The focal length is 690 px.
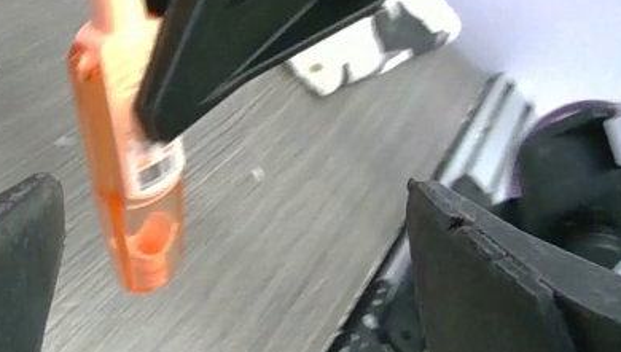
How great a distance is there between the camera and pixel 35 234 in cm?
12.8

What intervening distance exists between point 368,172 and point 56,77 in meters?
0.233

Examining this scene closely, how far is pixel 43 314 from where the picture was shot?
0.136 meters

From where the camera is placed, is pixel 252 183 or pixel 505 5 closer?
pixel 252 183

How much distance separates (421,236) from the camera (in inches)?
5.60

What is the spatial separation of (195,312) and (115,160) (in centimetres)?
19.9

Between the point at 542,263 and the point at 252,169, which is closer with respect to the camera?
the point at 542,263

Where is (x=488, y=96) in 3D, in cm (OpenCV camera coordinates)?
(17.3, -7.9, 69.2)

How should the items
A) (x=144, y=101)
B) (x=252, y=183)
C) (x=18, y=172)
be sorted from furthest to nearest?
(x=252, y=183) → (x=18, y=172) → (x=144, y=101)

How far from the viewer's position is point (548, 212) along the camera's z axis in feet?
1.325

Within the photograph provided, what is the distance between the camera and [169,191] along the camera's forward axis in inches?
6.99

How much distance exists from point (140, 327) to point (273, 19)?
7.72 inches

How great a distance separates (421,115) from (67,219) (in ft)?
1.133

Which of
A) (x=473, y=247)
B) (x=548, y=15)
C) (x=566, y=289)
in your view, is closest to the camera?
(x=566, y=289)

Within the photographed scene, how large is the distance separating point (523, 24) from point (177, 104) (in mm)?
613

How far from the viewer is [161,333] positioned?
1.073 feet

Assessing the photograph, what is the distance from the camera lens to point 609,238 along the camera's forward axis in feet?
1.288

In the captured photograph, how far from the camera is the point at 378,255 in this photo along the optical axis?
1.511ft

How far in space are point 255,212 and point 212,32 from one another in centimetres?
25.5

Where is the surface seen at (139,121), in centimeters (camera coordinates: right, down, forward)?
(-4.0, -1.3, 15.6)

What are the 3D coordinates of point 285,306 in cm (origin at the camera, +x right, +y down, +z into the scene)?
(-1.4, 7.1, 38.7)

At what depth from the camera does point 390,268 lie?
46.2 centimetres

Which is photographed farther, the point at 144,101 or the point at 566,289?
the point at 144,101
